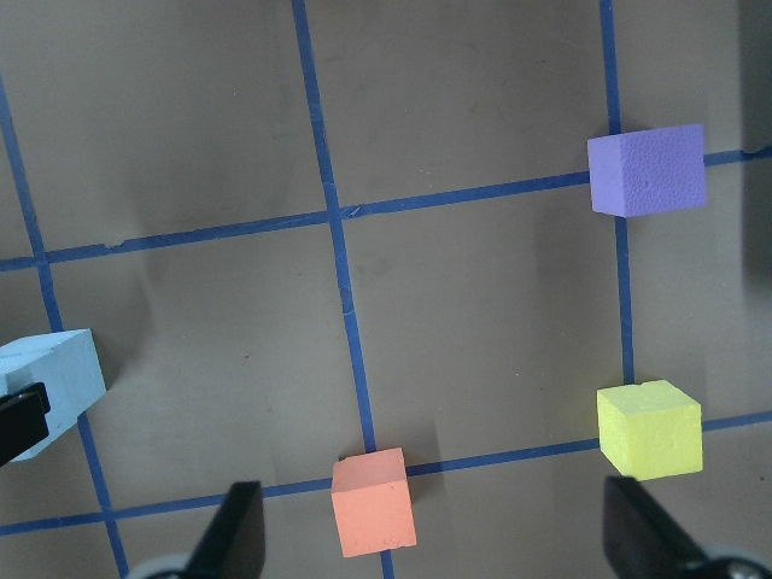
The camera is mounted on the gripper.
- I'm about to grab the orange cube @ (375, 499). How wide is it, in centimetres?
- about 6.2 cm
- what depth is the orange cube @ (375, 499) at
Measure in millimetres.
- about 446 mm
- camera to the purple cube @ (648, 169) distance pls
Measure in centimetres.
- about 40.0 cm
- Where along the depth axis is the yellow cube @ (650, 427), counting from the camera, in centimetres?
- about 44.2 cm
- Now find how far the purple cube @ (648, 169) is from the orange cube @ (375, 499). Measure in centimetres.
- about 32.3 cm
